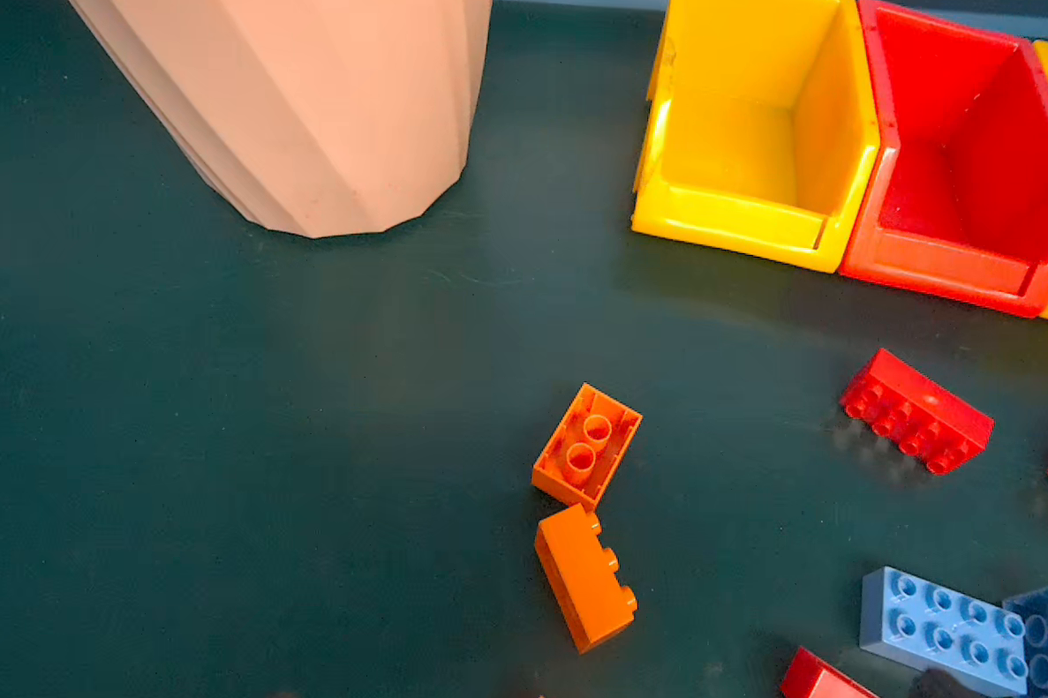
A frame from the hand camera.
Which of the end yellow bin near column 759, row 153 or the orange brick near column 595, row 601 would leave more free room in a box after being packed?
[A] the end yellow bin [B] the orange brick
[B] the orange brick
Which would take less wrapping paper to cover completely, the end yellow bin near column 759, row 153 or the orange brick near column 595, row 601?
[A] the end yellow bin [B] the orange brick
[B] the orange brick
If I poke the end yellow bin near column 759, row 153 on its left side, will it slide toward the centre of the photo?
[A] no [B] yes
[A] no
